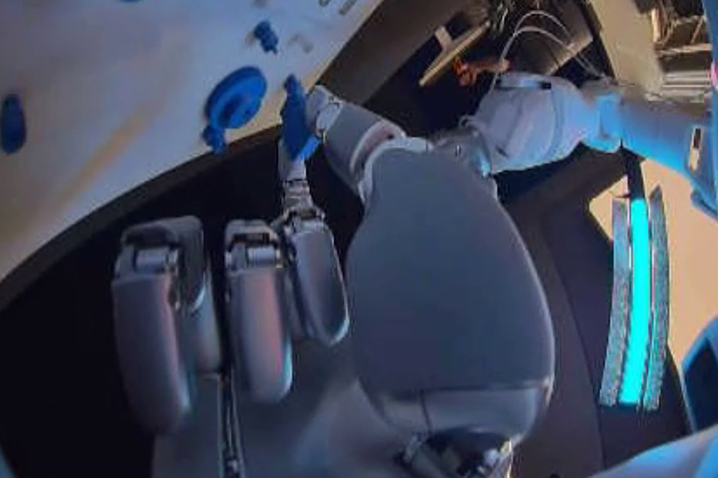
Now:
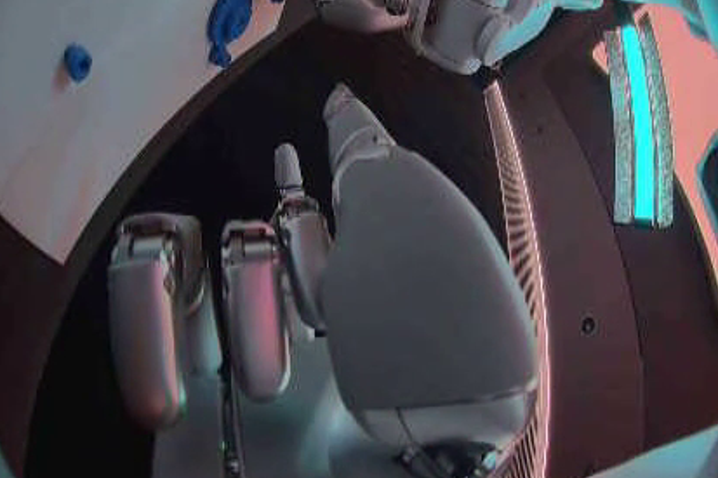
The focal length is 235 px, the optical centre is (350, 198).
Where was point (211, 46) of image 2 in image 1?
[206, 124]
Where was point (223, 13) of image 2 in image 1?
[227, 95]
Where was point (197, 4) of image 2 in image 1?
[197, 77]
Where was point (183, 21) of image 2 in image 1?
[176, 91]
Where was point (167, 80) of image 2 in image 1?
[147, 145]
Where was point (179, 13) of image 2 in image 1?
[173, 81]
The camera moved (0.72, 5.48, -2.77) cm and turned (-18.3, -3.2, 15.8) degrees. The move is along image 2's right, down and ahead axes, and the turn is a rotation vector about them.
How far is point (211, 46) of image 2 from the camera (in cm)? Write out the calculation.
In image 1: (206, 124)
Lens distortion: too large to triangulate
Depth by eye ≈ 21.5 cm
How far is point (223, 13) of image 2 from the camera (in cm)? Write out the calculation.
In image 1: (227, 95)
Lens distortion: too large to triangulate
Depth by eye ≈ 18.3 cm
